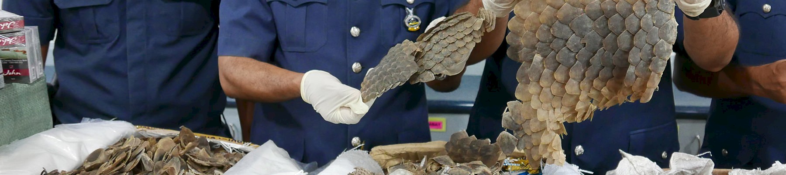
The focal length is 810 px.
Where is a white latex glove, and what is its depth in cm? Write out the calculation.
Pixel: (332, 98)
Edge pixels: (302, 79), (362, 116)
Size in the image = sqrt((362 - 302)^2 + (116 - 79)^2) = 70 px
Actual size ≈ 14.0 cm
Depth = focal length * actual size / size in the image = 810 * 14.0 / 70 = 162.0 cm
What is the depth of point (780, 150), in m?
1.78
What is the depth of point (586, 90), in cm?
134.8
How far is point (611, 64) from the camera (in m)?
1.33
